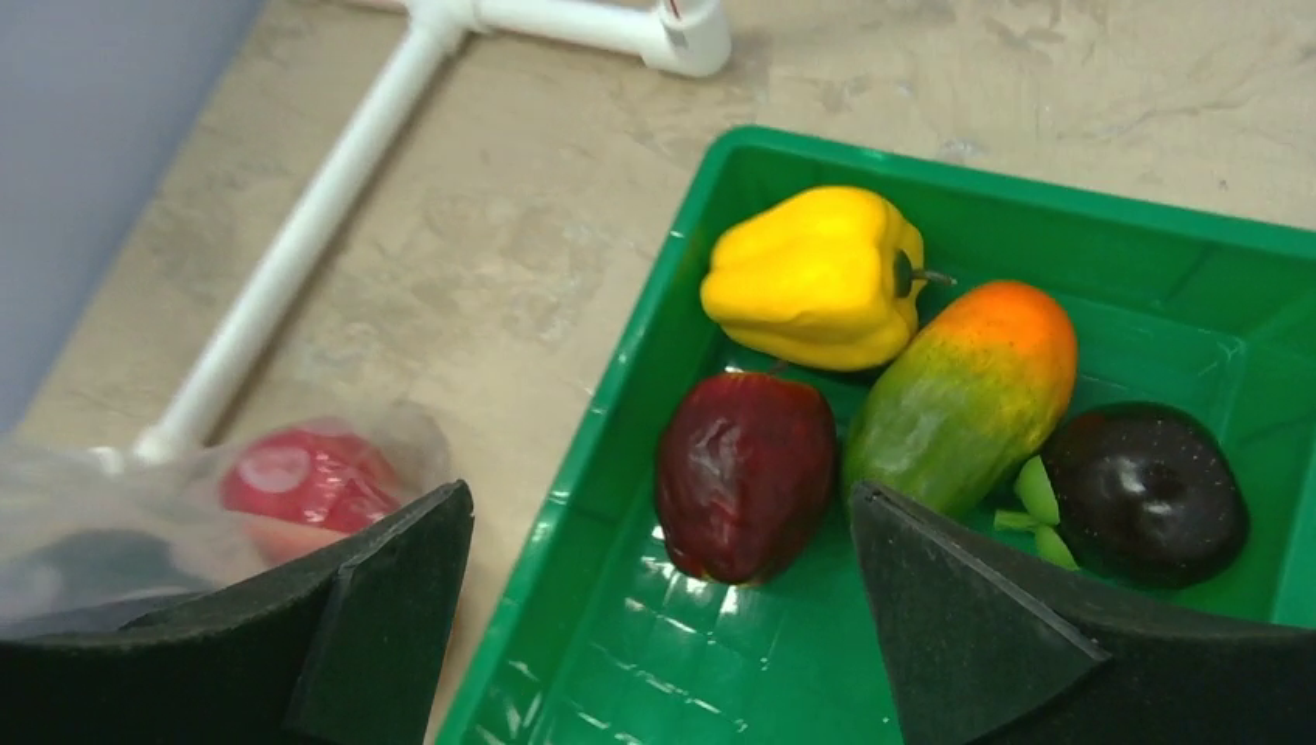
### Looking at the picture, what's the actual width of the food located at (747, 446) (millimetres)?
69 mm

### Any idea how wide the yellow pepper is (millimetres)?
86 mm

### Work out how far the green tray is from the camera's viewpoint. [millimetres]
302 mm

